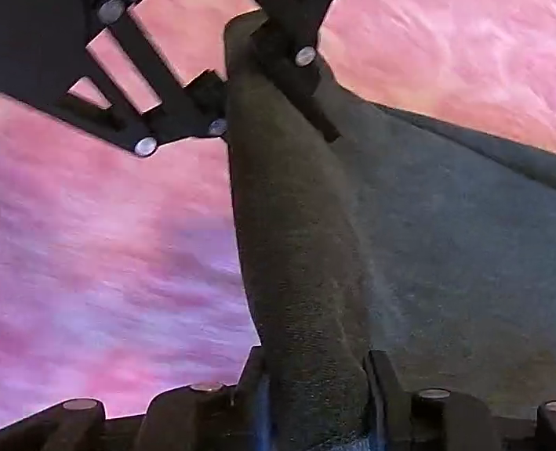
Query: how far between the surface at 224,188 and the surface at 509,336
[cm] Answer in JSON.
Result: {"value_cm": 17.6}
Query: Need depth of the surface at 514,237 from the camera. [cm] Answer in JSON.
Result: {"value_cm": 32.9}
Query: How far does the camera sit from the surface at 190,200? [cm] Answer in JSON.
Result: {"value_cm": 32.8}
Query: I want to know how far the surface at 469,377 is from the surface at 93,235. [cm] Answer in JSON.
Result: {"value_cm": 20.5}
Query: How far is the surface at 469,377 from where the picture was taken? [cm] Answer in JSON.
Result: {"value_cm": 24.9}
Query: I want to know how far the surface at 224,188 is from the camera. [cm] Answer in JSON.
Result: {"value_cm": 33.6}
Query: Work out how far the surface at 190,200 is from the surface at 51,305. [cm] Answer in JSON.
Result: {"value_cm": 9.8}
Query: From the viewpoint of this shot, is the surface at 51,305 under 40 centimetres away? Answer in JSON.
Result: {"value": true}
